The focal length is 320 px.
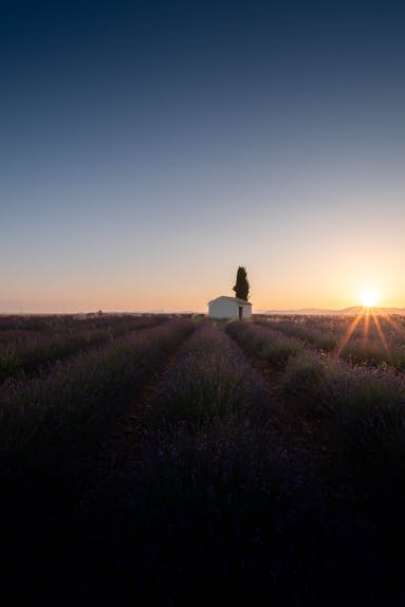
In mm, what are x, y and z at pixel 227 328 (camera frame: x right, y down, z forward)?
(1885, 1847, 23442)

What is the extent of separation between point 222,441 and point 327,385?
2.70 m

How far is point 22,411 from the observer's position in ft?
9.83

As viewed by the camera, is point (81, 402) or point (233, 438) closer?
point (233, 438)

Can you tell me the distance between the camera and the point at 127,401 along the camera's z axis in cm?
530

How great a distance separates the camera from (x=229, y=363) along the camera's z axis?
5610 millimetres

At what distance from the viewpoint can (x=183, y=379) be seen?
4712 mm

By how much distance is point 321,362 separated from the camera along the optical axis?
596cm

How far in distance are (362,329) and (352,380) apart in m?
10.6

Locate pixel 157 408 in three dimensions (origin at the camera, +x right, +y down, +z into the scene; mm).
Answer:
(-596, 1384, 4163)

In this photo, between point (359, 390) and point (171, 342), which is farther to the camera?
point (171, 342)

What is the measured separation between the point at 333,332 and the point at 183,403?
430 inches

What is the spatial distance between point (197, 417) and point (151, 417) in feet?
2.54

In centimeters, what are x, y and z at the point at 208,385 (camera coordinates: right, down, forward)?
(8, 109, 418)

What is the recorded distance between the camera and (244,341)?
1461 centimetres

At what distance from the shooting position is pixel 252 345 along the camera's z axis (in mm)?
12690

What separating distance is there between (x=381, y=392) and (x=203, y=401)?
2103mm

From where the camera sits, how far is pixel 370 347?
7.74 metres

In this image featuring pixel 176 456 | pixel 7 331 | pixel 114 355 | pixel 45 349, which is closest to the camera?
pixel 176 456

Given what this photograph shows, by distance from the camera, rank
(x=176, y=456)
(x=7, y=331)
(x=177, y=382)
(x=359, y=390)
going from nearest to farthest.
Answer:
1. (x=176, y=456)
2. (x=359, y=390)
3. (x=177, y=382)
4. (x=7, y=331)

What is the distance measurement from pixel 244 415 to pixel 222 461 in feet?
5.19

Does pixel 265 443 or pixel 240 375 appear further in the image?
pixel 240 375

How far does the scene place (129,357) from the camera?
712cm
